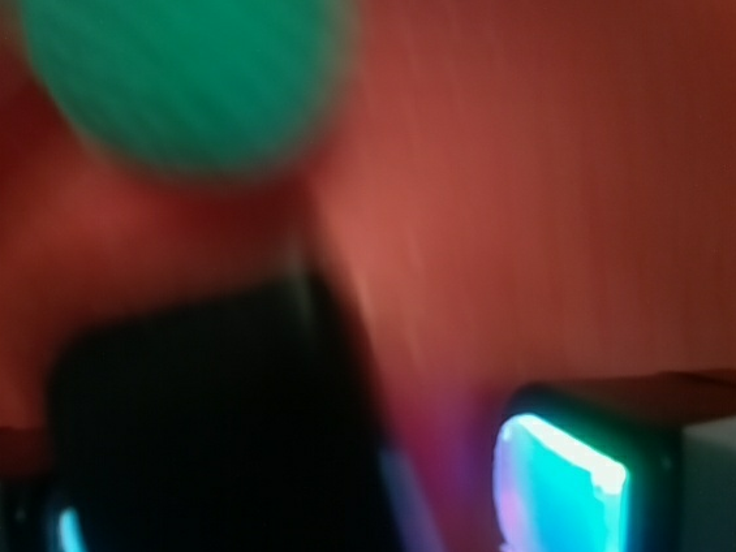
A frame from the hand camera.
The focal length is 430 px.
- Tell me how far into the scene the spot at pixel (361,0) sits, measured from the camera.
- Around 8.5 cm
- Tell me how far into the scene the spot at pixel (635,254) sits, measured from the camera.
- Around 8.3 cm
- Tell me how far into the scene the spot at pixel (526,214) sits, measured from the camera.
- Around 8.2 cm
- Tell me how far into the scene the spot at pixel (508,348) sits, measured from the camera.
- Around 7.6 cm
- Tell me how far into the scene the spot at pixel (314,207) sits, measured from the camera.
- Around 7.7 cm
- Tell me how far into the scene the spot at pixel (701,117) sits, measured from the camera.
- Around 9.1 cm
